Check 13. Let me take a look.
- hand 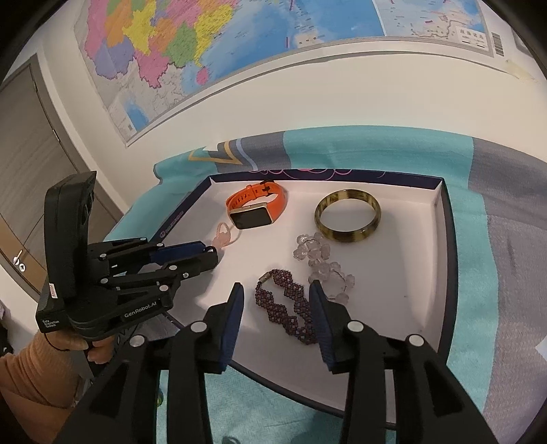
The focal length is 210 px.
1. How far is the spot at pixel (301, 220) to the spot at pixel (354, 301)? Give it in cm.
Approx. 9.7 centimetres.
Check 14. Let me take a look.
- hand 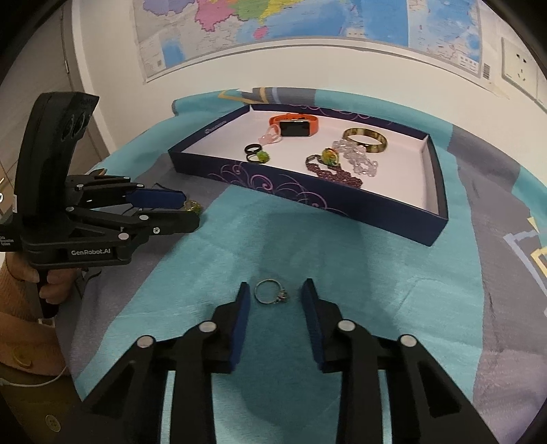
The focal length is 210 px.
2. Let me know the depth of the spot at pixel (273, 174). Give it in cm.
Approx. 16.8 centimetres.
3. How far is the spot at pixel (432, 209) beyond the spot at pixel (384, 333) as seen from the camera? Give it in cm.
Approx. 4.6 centimetres.
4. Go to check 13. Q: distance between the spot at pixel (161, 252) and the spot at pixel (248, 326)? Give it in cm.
Approx. 11.2 centimetres.
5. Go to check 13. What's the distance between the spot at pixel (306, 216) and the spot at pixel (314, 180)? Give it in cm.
Approx. 4.2 centimetres.
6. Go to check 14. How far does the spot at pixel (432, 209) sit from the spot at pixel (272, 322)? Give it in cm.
Approx. 16.5 centimetres.
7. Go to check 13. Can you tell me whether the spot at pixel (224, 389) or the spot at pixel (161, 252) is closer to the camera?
The spot at pixel (224, 389).
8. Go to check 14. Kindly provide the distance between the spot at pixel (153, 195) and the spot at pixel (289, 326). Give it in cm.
Approx. 16.1 centimetres.
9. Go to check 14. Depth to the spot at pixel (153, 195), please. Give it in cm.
Approx. 16.9 centimetres.
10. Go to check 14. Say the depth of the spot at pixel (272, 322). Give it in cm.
Approx. 11.7 centimetres.
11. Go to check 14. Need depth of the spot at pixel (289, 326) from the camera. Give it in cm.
Approx. 11.4 centimetres.
